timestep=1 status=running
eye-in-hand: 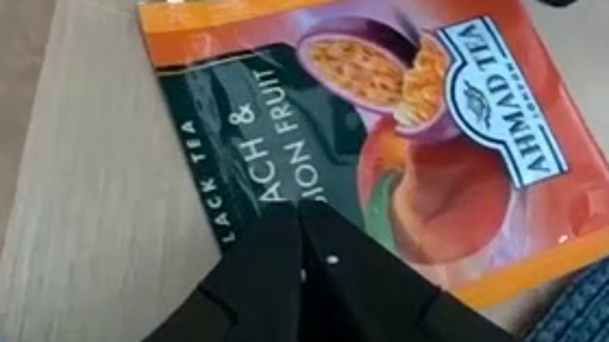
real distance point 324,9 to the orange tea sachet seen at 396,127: 2.7 cm.
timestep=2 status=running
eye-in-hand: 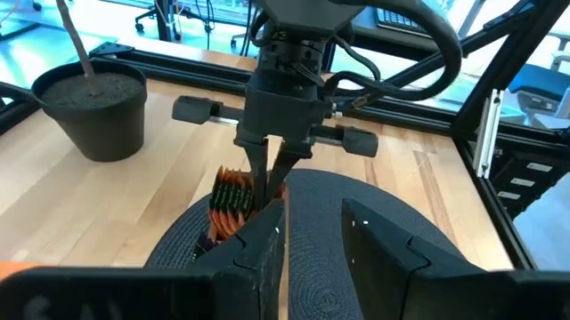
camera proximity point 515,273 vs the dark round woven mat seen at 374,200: Point 515,273.
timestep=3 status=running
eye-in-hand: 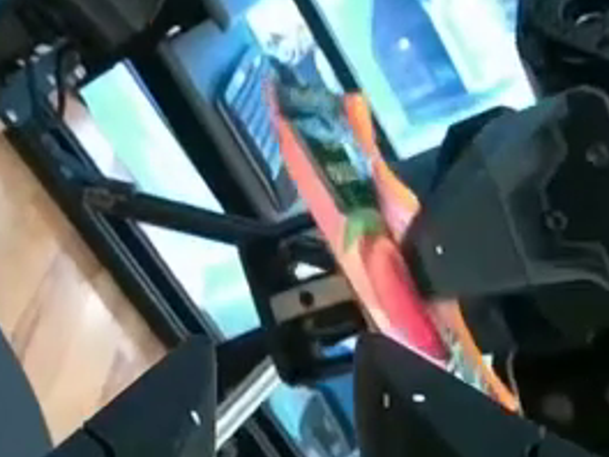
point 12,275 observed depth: 53.2 cm.
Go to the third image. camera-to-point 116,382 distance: 60.1 cm.
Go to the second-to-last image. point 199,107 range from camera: 24.5 cm.
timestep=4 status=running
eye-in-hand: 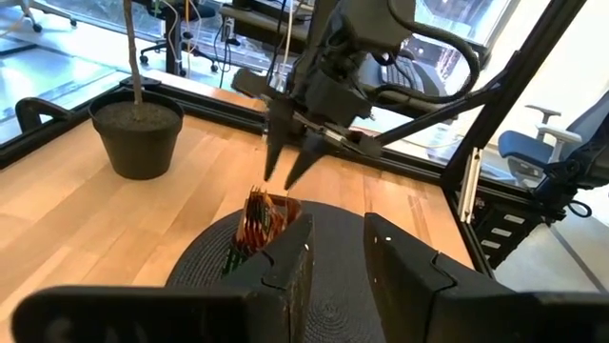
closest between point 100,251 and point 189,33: Point 100,251.
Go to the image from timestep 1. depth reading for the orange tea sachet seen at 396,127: 13.0 cm.
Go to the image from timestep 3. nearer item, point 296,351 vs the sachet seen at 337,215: The sachet seen at 337,215.
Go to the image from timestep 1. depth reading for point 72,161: 10.1 cm.
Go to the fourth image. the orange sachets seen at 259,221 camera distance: 36.0 cm.
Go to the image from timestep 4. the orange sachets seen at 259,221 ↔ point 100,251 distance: 18.9 cm.
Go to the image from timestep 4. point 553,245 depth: 204.8 cm.
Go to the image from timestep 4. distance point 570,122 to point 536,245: 106.3 cm.
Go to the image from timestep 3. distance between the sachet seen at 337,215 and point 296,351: 12.2 cm.
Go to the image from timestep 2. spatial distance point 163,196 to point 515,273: 38.2 cm.
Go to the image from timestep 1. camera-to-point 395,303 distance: 7.3 cm.
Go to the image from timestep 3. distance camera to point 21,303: 53.0 cm.
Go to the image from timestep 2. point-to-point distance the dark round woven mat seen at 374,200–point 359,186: 3.1 cm.
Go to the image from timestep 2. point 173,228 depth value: 33.2 cm.
